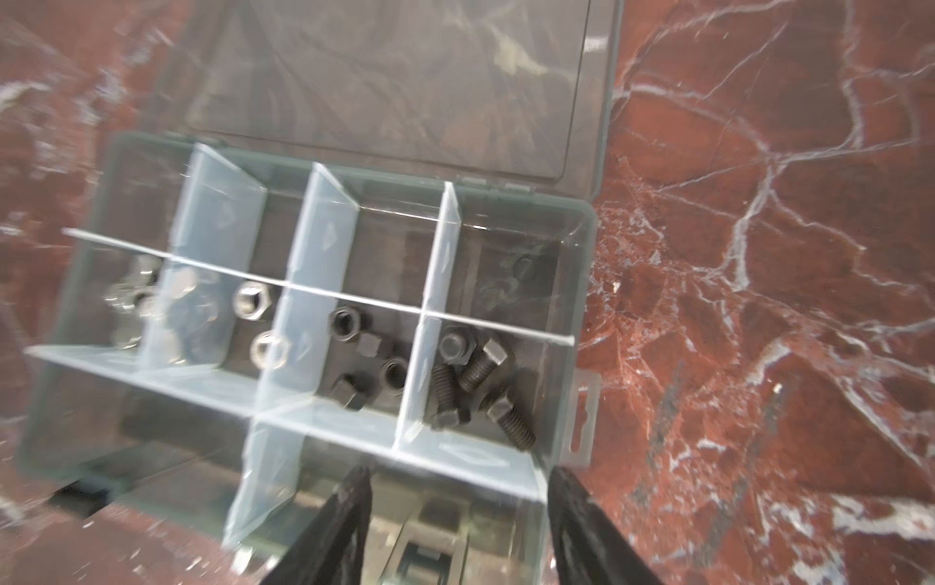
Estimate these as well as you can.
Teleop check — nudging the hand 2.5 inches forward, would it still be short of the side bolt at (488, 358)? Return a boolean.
true
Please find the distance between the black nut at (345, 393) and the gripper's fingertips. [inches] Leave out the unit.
4.8
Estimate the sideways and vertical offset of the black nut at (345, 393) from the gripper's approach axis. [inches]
left 2.5, down 2.0
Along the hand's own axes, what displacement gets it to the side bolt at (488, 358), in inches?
right 0.8, down 1.2, forward 3.8
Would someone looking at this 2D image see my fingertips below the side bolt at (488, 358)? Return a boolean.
true
